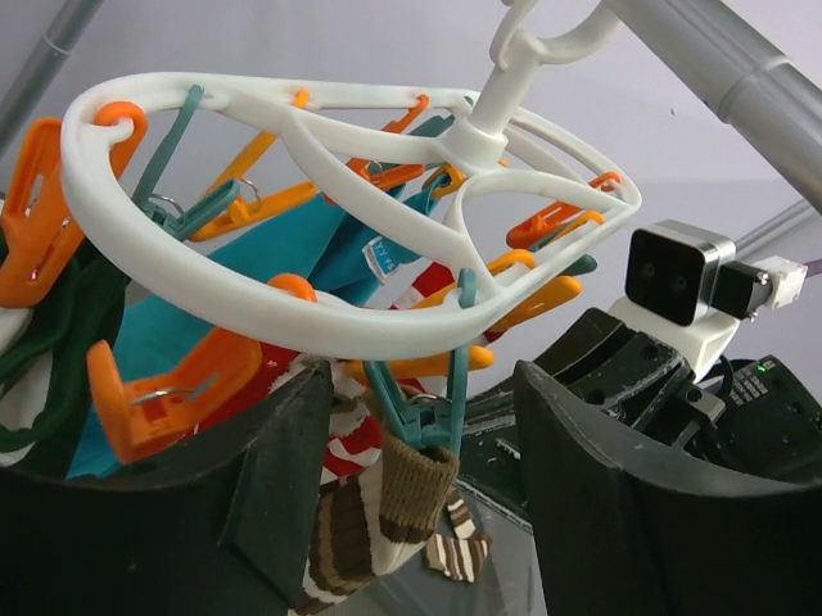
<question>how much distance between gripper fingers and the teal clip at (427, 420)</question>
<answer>Around 0.024 metres to the teal clip at (427, 420).</answer>
